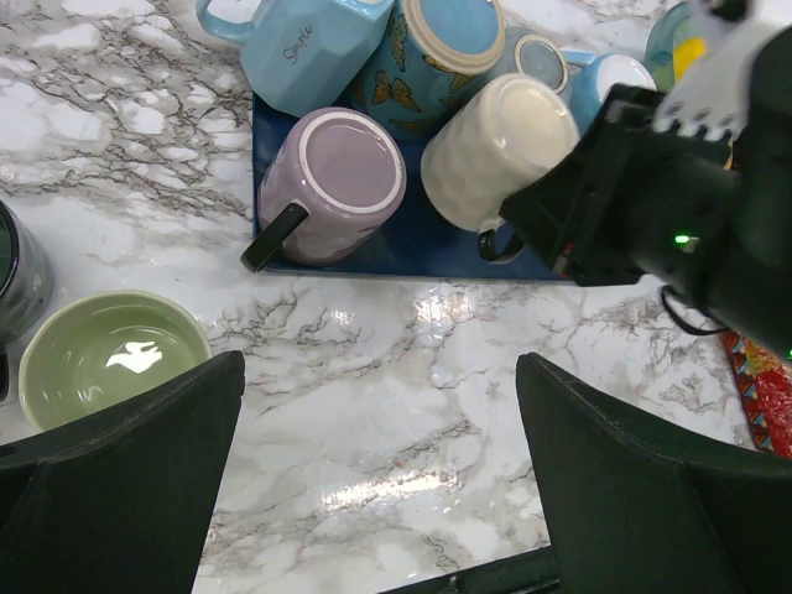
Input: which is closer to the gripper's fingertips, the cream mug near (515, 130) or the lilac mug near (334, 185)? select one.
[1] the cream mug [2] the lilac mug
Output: [2]
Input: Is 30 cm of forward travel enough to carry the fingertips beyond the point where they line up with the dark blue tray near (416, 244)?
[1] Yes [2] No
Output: [1]
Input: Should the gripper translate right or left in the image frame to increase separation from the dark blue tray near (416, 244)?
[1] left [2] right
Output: [1]
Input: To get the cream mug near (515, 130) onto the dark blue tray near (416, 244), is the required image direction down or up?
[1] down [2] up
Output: [1]
